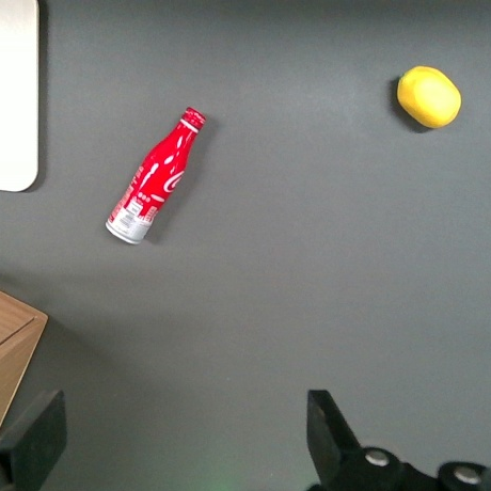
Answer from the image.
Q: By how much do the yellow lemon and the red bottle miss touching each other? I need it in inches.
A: 9.2
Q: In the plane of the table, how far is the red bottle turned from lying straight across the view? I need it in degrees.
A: 55
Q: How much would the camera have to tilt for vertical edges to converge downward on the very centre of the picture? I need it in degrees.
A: 12
